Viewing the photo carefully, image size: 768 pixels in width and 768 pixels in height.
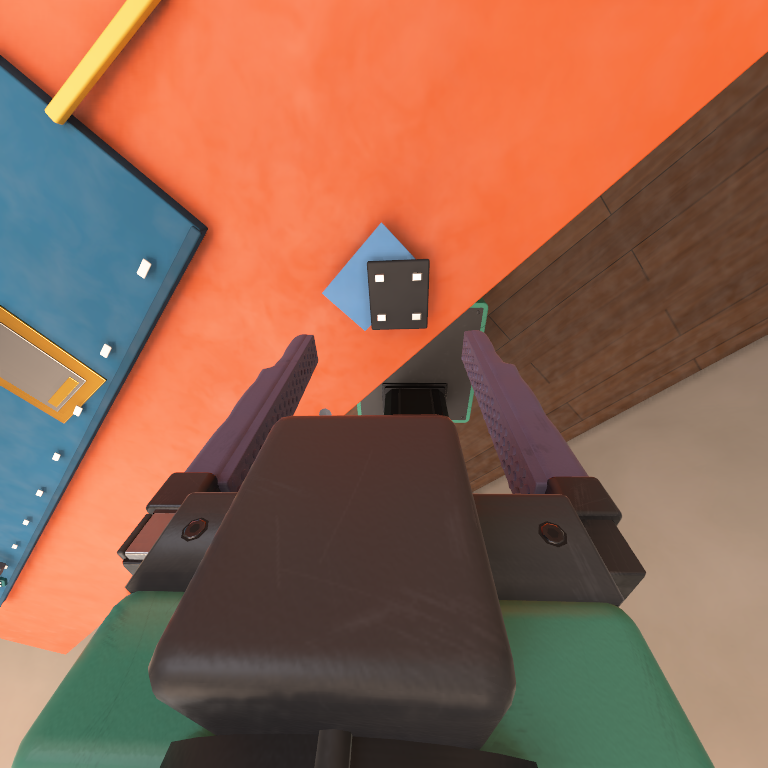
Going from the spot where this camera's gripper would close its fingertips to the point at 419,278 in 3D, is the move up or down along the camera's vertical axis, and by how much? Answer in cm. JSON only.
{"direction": "up", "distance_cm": 8.0}

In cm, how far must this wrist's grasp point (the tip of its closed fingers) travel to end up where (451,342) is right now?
76.9

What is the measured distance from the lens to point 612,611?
0.044 m

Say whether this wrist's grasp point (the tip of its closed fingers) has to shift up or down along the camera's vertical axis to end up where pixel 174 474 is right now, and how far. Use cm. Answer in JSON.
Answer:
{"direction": "down", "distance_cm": 4.5}

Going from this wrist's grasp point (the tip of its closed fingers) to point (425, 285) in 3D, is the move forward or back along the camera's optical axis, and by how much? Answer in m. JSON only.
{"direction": "forward", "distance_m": 0.129}

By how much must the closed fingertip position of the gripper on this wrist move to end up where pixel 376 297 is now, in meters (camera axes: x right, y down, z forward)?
(-0.010, -0.066, 0.137)

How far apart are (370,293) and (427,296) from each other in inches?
2.25

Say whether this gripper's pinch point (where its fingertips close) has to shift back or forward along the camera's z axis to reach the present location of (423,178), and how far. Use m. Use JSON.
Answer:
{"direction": "forward", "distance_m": 0.105}

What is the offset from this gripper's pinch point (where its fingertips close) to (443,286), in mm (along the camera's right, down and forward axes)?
(61, -84, 157)

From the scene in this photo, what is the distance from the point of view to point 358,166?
0.269 metres

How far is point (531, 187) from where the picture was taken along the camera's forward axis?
27.2cm

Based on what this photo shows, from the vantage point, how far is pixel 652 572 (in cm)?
94.2

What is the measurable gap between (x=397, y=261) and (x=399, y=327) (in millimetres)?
66

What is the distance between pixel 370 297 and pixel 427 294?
57 millimetres

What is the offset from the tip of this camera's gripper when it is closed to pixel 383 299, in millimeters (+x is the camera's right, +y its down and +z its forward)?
(-3, -65, 138)

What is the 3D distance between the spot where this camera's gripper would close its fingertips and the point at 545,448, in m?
0.101

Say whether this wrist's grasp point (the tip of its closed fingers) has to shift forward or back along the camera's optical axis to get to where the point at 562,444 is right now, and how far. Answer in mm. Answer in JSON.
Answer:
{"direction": "back", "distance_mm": 80}

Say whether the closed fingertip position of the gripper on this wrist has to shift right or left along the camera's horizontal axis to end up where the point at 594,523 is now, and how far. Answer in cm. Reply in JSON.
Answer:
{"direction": "right", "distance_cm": 4.4}

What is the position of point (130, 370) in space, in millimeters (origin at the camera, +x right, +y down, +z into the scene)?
(-334, -18, 398)

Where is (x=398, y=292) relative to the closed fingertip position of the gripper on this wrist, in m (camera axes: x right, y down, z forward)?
(0.012, -0.070, 0.134)
